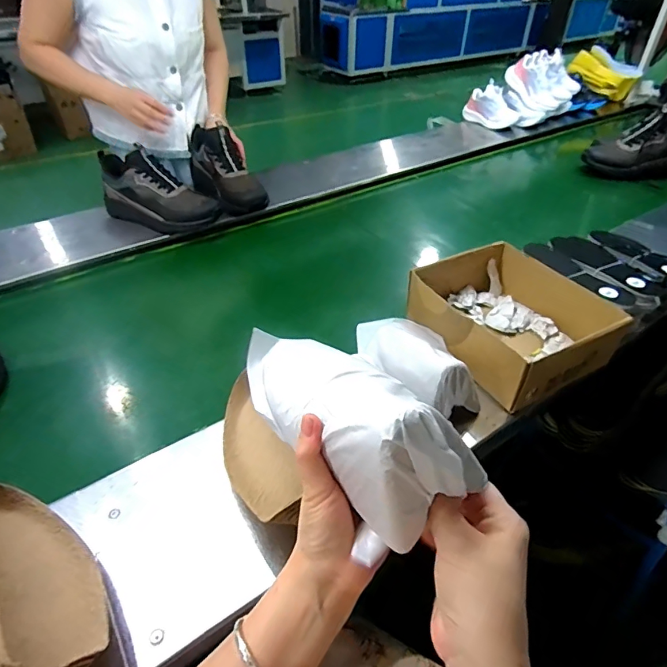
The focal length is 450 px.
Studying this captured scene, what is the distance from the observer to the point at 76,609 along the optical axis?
0.43 meters

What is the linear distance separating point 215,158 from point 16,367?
624mm

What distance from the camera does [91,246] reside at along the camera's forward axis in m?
1.07

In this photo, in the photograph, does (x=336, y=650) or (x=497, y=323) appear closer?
(x=336, y=650)

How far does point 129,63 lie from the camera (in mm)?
1014

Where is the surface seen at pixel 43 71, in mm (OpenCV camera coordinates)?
(-644, -582, 1010)

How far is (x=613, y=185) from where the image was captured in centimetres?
135.9

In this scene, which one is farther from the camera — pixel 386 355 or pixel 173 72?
pixel 173 72

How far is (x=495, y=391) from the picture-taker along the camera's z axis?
658 millimetres

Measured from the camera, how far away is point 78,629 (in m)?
0.42

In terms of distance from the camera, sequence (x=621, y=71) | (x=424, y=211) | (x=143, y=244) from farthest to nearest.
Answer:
(x=621, y=71) > (x=424, y=211) > (x=143, y=244)

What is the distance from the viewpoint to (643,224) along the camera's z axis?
41.55 inches

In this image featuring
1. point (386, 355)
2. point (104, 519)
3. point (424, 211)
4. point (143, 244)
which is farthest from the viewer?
point (424, 211)

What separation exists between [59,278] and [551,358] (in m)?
0.95

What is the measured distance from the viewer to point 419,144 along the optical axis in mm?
1464

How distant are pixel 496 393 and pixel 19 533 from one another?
59.6 centimetres

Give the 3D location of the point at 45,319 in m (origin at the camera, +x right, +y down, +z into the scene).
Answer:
(-0.537, -0.025, 0.849)

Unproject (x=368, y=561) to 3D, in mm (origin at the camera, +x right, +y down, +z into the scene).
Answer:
(23, 152, 303)

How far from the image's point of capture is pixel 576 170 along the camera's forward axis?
1.42m

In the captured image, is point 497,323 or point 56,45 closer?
point 497,323

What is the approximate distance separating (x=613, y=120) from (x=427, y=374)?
73.14 inches

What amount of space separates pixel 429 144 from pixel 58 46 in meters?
1.04

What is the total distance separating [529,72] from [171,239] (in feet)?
4.43
